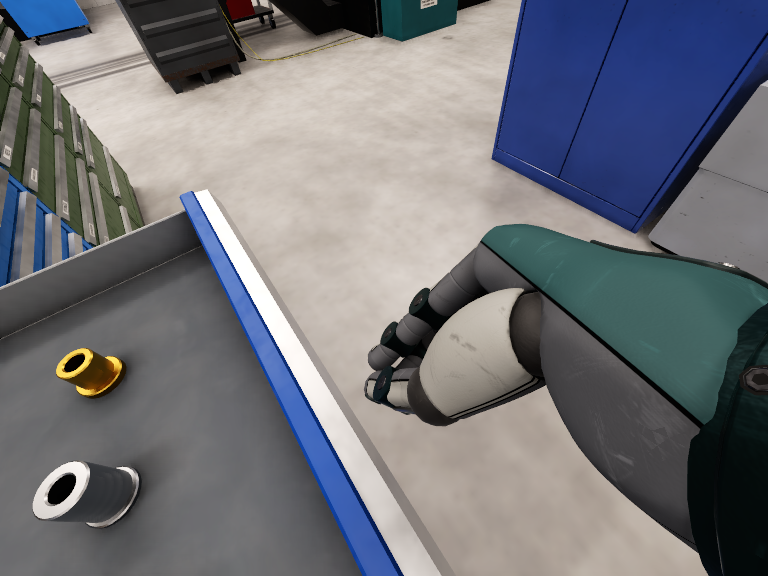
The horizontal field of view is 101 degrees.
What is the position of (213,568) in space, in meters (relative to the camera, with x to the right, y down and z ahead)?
(-0.108, 0.178, 0.201)

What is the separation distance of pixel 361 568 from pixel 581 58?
200.4 cm

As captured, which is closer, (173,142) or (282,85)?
(173,142)

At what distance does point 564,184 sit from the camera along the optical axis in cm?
185.1

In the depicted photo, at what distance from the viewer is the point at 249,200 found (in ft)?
7.075

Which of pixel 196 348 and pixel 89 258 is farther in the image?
pixel 89 258

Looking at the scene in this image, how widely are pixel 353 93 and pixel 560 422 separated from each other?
3.233 meters

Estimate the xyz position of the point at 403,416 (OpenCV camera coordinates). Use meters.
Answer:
(0.074, 0.487, 1.204)

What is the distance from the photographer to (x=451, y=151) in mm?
2313

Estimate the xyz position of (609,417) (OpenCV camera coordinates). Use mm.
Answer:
(39, 23, 55)

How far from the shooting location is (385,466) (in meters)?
0.191

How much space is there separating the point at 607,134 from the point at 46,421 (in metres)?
2.053

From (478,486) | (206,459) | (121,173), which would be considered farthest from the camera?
(121,173)

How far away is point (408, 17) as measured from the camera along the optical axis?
3.819 m

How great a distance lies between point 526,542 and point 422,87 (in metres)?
3.416

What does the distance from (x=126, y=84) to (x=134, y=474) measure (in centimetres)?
537.8

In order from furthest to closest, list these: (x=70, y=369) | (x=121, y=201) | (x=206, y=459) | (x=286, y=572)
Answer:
(x=121, y=201) → (x=70, y=369) → (x=206, y=459) → (x=286, y=572)

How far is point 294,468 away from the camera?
23.2cm

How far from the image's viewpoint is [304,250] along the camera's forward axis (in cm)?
180.9

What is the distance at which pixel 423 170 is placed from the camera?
2195mm

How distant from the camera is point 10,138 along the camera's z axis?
97.6 cm

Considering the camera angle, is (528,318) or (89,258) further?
(89,258)

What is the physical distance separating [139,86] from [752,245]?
5.540m
